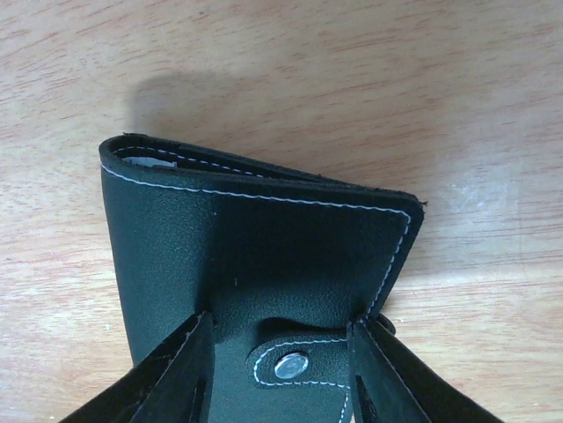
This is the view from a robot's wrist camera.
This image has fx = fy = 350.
Query: Along the viewing direction, how far away is the surface at column 171, row 100? Answer in a sentence.
Result: I'd estimate 8.6 cm.
Query: How far off is the surface at column 519, row 251 from whoever took this picture? Tell me briefly.
Result: Looks like 8.8 cm.
Query: Compute the depth of the surface at column 252, row 307 in camera coordinates. Answer in a sentence.
Result: It's about 8.9 cm away.
Query: Distance from camera to the surface at column 235, row 123: does it exceed 20 cm?
Result: No
Query: please estimate depth for the surface at column 250, row 156
Answer in a sentence.
Result: The surface at column 250, row 156 sits about 8.9 cm away.
Query: Where along the depth axis is the surface at column 258, row 134, counting from the camera? Answer in a sentence.
Result: Its depth is about 8.6 cm.
